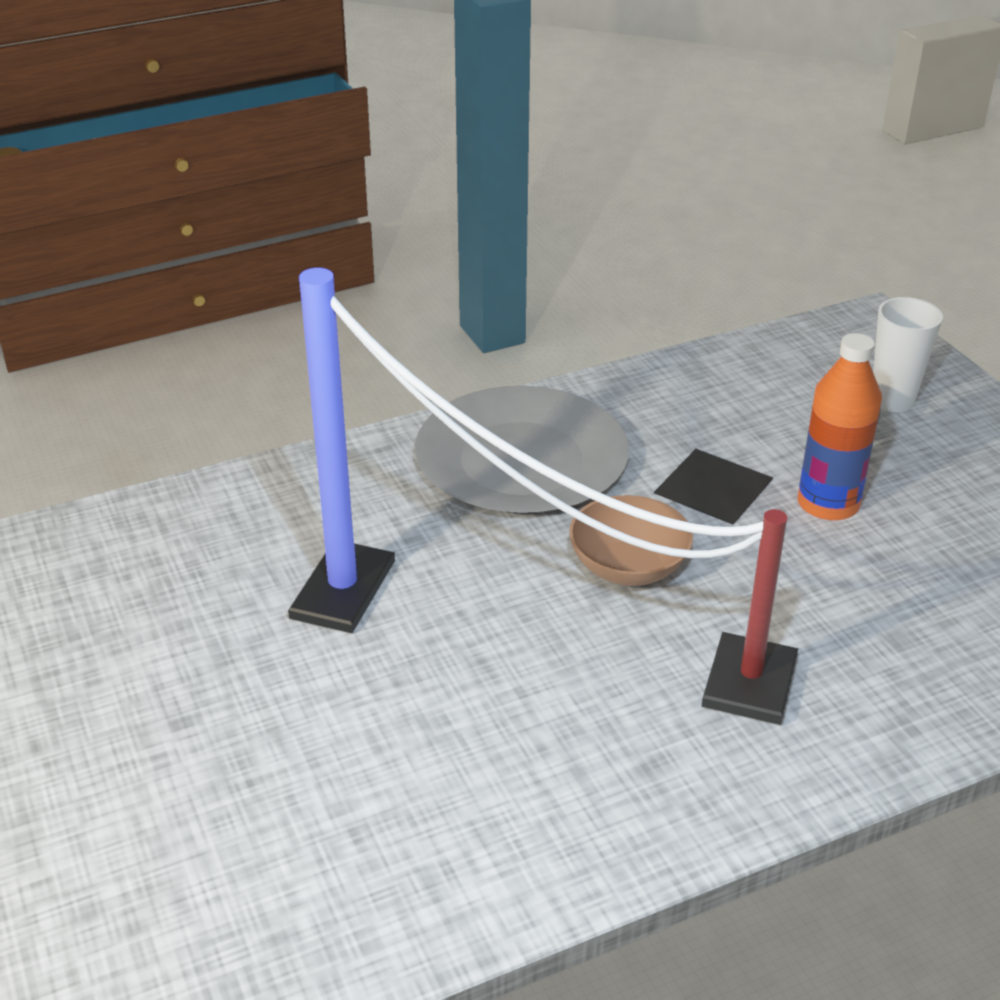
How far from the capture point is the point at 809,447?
4.667 feet

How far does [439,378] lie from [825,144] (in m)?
1.587

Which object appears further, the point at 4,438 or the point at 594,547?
the point at 4,438

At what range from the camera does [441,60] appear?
178.81 inches

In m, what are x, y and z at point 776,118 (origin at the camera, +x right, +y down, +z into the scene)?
(0.805, -1.111, 4.202)

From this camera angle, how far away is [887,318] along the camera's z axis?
157.8 centimetres

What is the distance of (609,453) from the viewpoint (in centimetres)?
151.3

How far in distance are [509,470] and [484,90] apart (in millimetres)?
1794

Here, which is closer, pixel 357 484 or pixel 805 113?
pixel 357 484

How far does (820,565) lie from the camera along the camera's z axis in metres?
1.395

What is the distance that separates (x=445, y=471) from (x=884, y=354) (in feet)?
1.619

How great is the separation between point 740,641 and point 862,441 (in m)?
0.249

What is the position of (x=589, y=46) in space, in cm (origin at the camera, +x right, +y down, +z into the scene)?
(28.8, -145.7, 463.8)

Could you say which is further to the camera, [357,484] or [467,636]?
[357,484]

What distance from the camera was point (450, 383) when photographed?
311.2cm

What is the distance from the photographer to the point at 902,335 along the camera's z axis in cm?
152.9

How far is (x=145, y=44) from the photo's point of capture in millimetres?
2967
